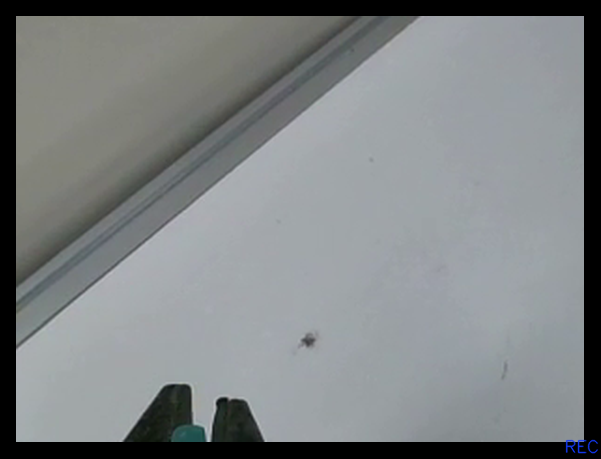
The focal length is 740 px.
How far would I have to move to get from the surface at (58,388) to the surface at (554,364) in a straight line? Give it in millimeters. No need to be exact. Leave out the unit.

334

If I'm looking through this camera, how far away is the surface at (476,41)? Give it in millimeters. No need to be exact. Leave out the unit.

667

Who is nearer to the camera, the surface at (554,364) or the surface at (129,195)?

surface at (554,364)

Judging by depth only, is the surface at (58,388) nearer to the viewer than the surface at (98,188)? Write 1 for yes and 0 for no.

1

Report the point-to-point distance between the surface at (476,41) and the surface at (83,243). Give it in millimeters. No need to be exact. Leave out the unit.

374

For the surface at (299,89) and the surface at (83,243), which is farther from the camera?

surface at (299,89)

